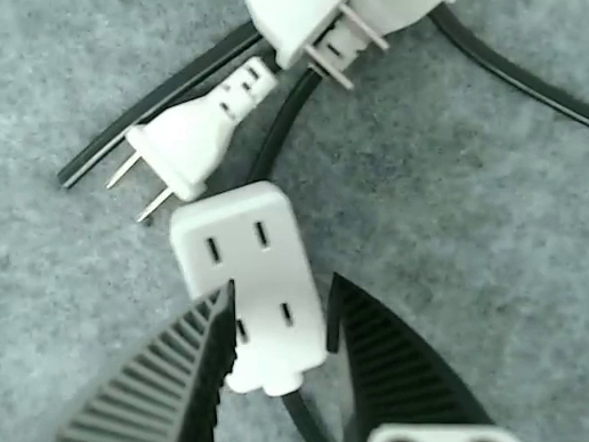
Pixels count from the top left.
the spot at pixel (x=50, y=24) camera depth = 137 mm
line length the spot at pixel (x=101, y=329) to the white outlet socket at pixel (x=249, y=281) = 57 mm
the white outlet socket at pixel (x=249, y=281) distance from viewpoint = 120 mm
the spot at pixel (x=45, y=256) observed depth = 146 mm
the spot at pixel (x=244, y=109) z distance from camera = 131 mm
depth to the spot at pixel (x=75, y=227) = 145 mm
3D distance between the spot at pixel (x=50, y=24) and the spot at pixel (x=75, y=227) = 55 mm
